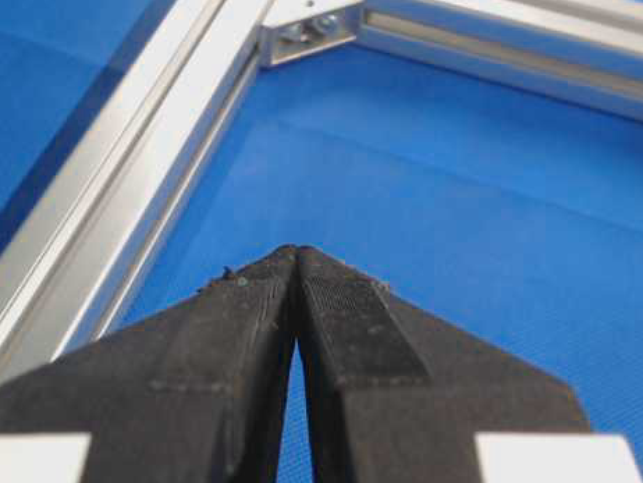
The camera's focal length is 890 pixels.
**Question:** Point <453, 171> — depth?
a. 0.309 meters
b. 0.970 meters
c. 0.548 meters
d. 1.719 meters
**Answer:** a

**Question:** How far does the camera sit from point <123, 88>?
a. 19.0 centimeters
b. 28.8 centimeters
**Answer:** b

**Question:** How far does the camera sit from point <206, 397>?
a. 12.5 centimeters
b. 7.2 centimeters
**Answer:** b

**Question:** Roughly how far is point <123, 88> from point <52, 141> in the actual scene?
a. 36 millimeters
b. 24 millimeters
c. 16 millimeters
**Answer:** a

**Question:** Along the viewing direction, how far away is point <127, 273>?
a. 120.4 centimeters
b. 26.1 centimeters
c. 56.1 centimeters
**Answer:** b

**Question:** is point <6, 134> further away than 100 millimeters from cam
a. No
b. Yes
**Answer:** b

